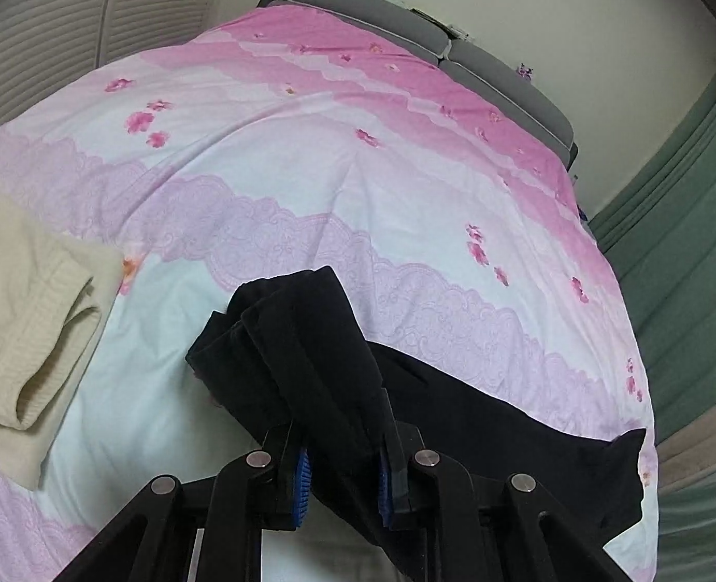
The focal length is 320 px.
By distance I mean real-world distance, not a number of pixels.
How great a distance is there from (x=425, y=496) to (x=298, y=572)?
21.1 centimetres

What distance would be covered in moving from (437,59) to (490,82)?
292mm

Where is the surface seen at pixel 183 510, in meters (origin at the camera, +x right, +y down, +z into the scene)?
(-0.042, 0.052, 0.054)

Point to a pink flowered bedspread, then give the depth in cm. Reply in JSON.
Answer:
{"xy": [294, 173], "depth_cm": 38.8}

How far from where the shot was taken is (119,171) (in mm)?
291

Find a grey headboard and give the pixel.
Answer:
[448,44]

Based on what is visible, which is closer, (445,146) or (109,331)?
(109,331)

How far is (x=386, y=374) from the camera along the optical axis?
27.6 cm

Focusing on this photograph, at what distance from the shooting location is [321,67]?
28.63 inches

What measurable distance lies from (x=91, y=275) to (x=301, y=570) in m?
0.302

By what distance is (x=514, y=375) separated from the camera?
0.371 meters

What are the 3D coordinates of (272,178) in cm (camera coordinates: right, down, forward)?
(-10.5, -14.3, 37.2)

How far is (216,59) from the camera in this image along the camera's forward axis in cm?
55.7

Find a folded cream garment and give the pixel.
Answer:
(4,318)

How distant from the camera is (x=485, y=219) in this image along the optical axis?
54.4 centimetres

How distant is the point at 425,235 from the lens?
428 millimetres

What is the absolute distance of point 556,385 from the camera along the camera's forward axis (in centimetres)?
41.6

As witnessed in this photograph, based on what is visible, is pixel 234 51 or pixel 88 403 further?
pixel 234 51

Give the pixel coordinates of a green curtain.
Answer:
(698, 199)

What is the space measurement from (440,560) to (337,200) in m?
0.388

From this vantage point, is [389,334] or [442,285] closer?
[389,334]
